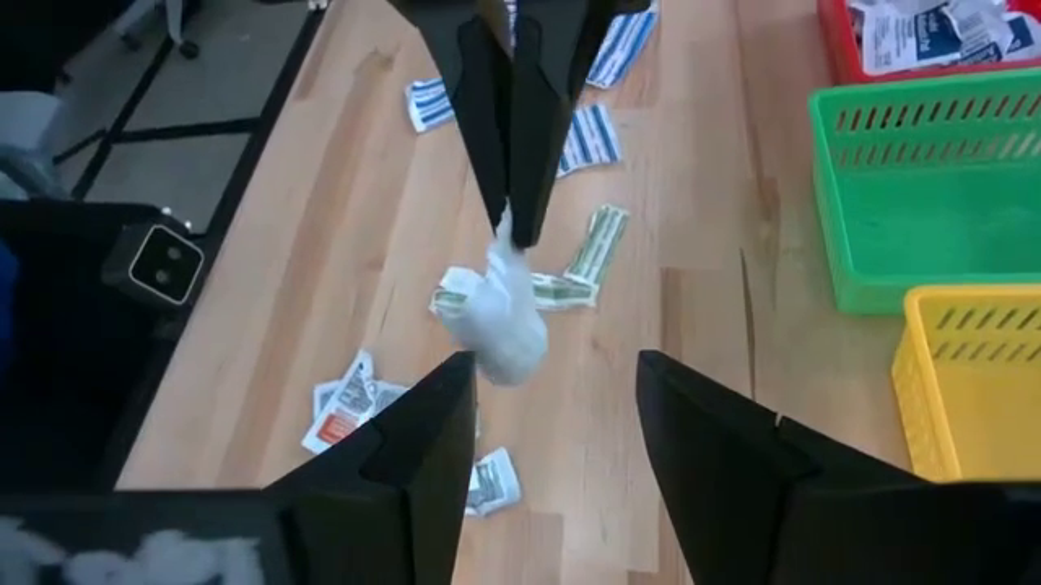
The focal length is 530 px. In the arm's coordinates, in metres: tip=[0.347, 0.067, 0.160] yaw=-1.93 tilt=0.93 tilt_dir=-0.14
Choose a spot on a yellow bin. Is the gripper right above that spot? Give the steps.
Yellow bin: pixel (966, 364)
Going straight down, the gripper lands at: (639, 505)
Error right in the image ≈ 0.153 m
Error up in the image ≈ 0.053 m
Image right, in the arm's axes = (cos(yaw), sin(yaw)) = (cos(-1.93), sin(-1.93)) = (-0.352, -0.936)
Image up, in the arm's axes = (-sin(yaw), cos(yaw)) = (0.936, -0.352)
Move = error right × image right + error up × image up = 0.153 × (-0.352, -0.936) + 0.053 × (0.936, -0.352) = (-0.004, -0.162) m
New position = tip + move = (0.347, 0.067) + (-0.004, -0.162) = (0.343, -0.095) m
Distance to move = √((-0.004)² + (-0.162)²) = 0.162 m
Lined up (within 0.02 m)? 0.162 ≥ 0.02, so no
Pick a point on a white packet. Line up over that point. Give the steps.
White packet: pixel (913, 41)
Going straight down, the gripper lands at: (639, 505)
Error right in the image ≈ 0.170 m
Error up in the image ≈ 0.212 m
Image right, in the arm's axes = (cos(yaw), sin(yaw)) = (cos(-1.93), sin(-1.93)) = (-0.352, -0.936)
Image up, in the arm's axes = (-sin(yaw), cos(yaw)) = (0.936, -0.352)
Move = error right × image right + error up × image up = 0.170 × (-0.352, -0.936) + 0.212 × (0.936, -0.352) = (0.139, -0.234) m
New position = tip + move = (0.347, 0.067) + (0.139, -0.234) = (0.486, -0.167) m
Distance to move = √(0.139² + (-0.234)²) = 0.272 m
Already lined up (within 0.02 m)? 0.272 ≥ 0.02, so no
